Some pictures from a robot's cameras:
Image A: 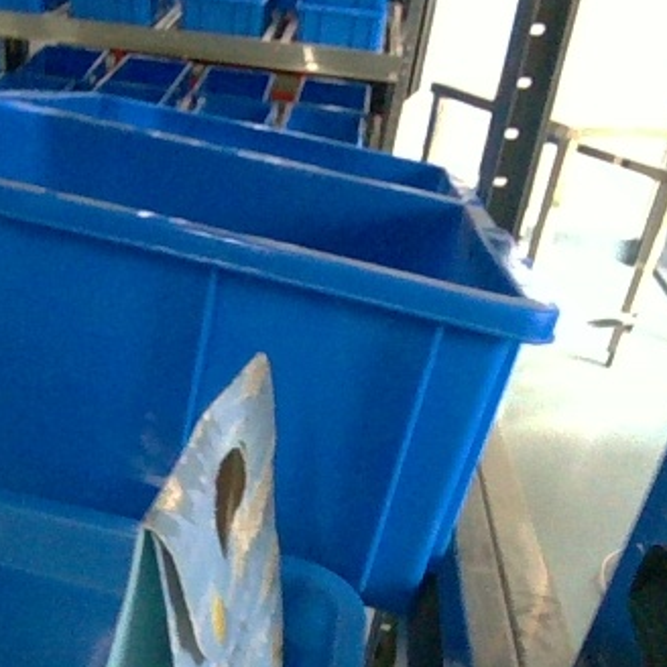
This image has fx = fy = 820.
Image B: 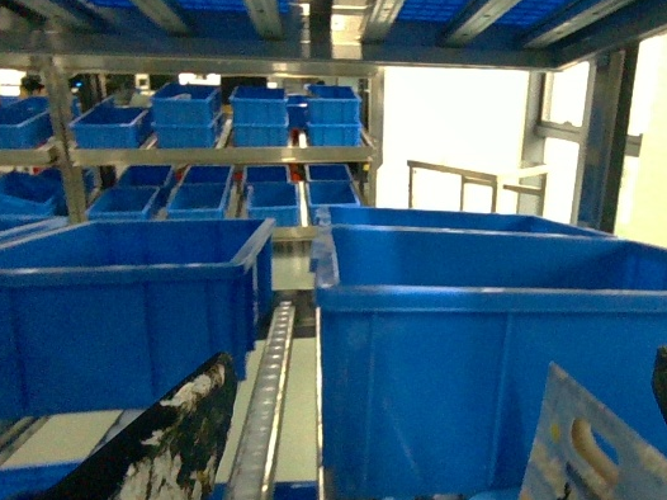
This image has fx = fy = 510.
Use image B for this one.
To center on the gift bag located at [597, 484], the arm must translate right.
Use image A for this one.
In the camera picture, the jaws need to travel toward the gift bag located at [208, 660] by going down.
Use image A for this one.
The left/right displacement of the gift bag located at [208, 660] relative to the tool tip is 14 mm to the left.
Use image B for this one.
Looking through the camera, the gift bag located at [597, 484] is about 258 mm away.
